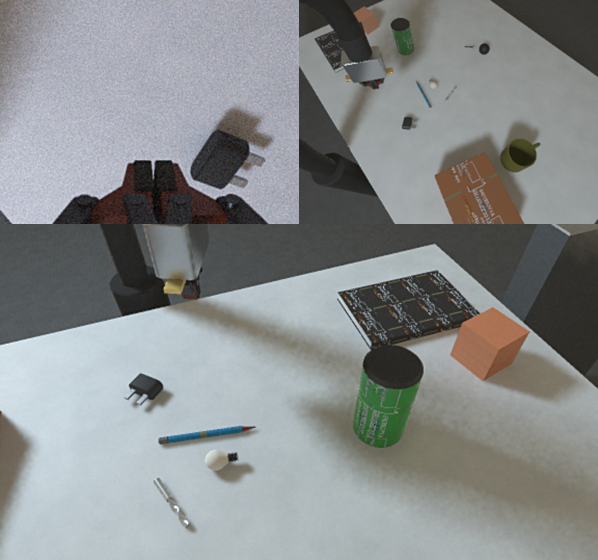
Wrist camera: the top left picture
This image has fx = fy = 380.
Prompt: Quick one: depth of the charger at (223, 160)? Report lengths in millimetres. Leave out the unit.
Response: 265

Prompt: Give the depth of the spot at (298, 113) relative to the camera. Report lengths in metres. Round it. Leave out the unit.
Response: 0.27

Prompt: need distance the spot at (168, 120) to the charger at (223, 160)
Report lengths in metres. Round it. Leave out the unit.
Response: 0.05

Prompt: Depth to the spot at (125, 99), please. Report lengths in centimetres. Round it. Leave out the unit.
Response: 26

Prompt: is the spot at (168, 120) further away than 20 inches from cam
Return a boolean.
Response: false

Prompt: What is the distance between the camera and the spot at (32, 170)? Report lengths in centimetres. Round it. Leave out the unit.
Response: 29

